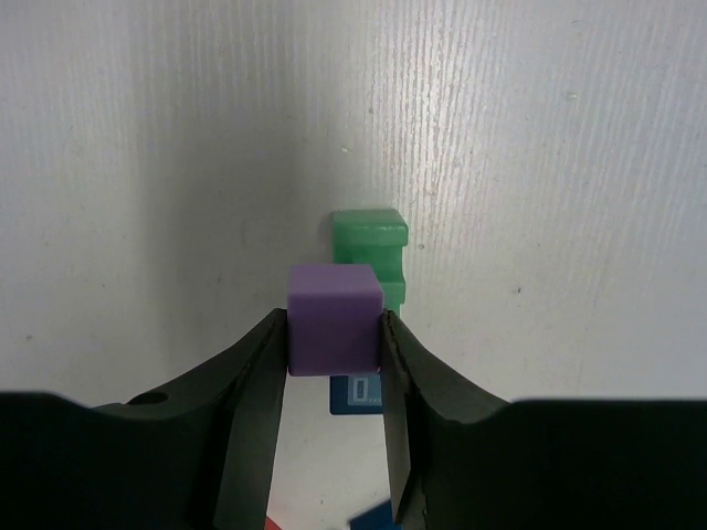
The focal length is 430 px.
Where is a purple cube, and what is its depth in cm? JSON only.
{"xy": [334, 314], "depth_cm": 13.4}
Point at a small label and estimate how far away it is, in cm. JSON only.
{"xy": [355, 393], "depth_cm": 19.3}
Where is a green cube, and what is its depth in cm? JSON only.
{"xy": [372, 235], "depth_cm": 17.2}
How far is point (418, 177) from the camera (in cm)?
19.3
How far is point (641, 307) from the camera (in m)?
0.217
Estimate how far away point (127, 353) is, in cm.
21.7
